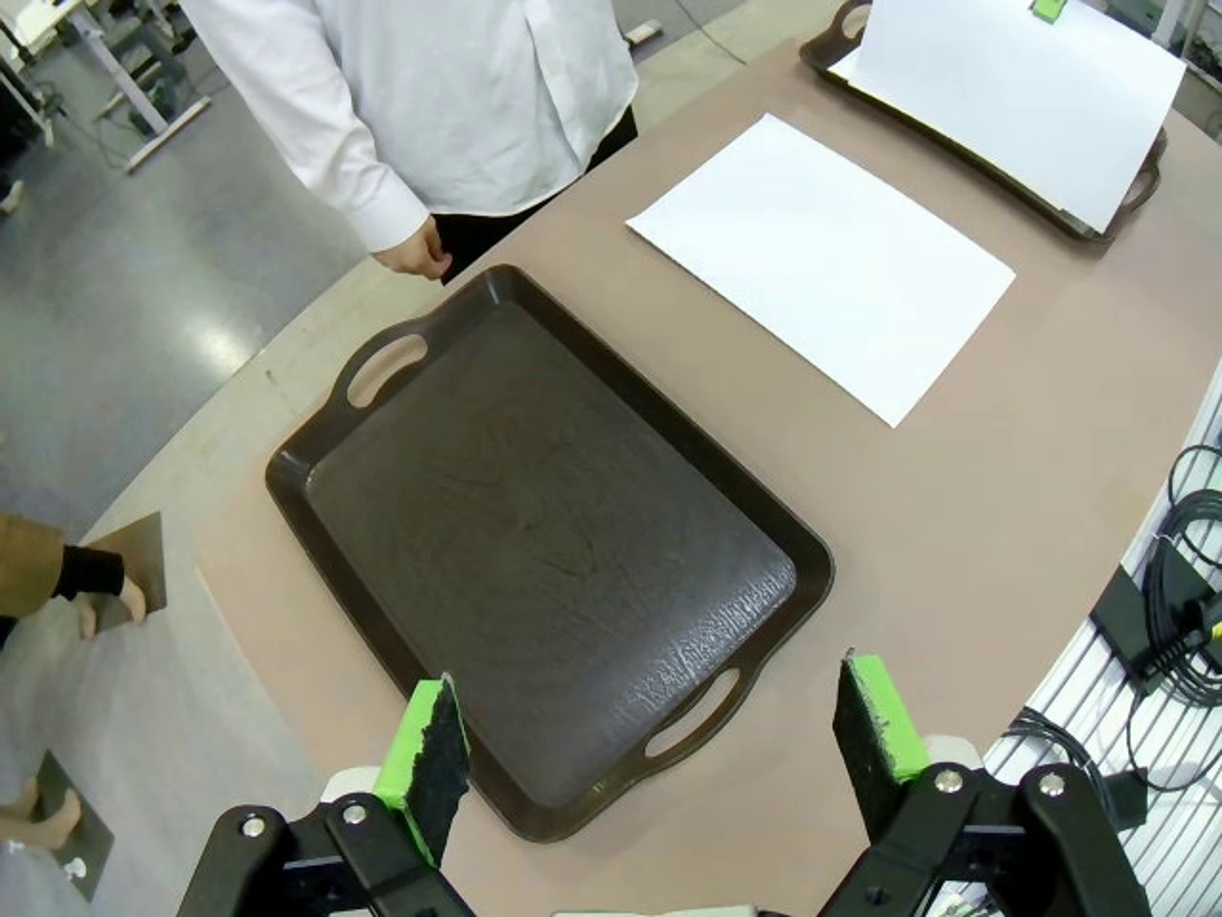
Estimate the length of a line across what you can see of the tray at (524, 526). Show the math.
Actual span ≈ 29.1 cm
Edge pixels: (401, 687), (668, 401)
Apparent span = √((668 − 401)² + (687 − 401)²) = 391 px
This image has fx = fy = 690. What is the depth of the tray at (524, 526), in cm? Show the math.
Distance = focal length × actual span / apparent span = 690 × 29.1 / 391 = 51.4 cm
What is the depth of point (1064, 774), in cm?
8.3
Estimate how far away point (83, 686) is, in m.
1.446
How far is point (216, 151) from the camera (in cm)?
219.3
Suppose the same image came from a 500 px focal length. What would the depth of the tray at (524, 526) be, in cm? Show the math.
Distance = focal length × actual span / apparent span = 500 × 29.1 / 391 = 37.2 cm
